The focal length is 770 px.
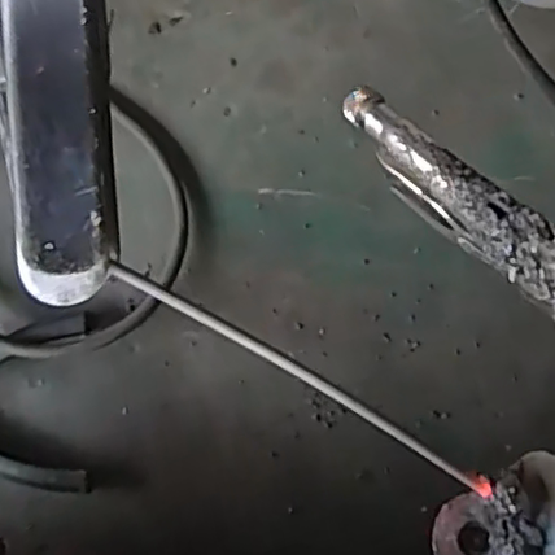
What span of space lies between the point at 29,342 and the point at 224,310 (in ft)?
0.436

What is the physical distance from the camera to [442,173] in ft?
1.029

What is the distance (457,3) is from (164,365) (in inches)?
13.80

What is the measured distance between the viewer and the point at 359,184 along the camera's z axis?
0.564 metres

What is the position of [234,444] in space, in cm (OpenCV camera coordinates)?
(-2.9, 11.1, 54.2)

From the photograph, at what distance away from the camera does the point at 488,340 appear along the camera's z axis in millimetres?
552

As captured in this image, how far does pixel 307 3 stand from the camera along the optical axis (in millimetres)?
575

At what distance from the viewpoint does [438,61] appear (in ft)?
1.910

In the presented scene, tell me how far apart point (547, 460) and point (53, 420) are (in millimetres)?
351

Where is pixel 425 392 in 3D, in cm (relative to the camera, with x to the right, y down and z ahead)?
(10.4, 7.8, 54.4)

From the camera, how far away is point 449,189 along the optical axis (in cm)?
31.2

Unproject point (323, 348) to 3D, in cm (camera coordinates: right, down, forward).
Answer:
(3.3, 4.8, 54.9)

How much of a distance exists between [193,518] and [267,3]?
0.374 m

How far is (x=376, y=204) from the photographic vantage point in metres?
0.563

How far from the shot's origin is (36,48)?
226 mm

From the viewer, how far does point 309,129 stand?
0.570 meters
